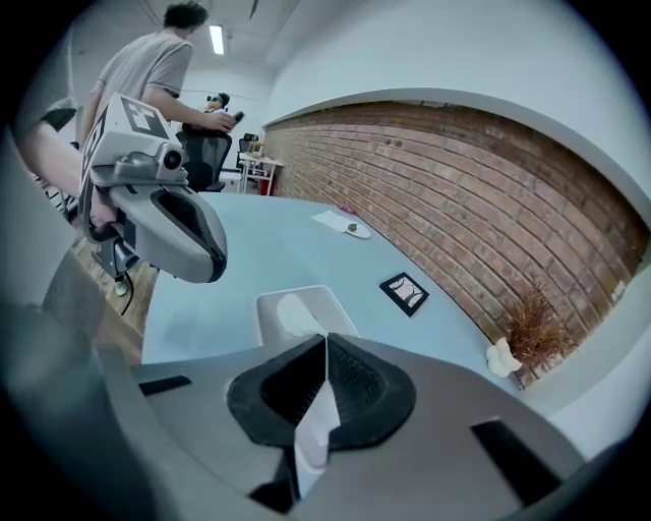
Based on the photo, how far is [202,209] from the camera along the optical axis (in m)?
0.117

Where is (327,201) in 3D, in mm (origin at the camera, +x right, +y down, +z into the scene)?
(-3, -444, 1149)

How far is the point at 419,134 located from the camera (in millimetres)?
525

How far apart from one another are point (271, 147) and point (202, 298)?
3536 millimetres

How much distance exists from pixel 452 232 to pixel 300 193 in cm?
142.2

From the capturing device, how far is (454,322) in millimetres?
387

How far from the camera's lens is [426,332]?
0.326m

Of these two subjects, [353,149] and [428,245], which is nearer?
[428,245]

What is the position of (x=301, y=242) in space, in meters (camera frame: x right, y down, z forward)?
(-0.078, -0.050, 0.457)

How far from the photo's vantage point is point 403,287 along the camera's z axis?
0.427 meters

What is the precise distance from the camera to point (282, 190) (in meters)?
2.039

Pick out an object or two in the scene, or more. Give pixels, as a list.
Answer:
- tissue (316, 428)

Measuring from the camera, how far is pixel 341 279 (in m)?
0.385

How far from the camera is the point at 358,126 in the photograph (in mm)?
813

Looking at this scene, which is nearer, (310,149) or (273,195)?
(310,149)

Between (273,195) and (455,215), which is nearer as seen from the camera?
(455,215)

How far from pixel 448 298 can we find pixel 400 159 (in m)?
0.659

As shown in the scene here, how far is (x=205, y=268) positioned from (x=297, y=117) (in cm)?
240.9
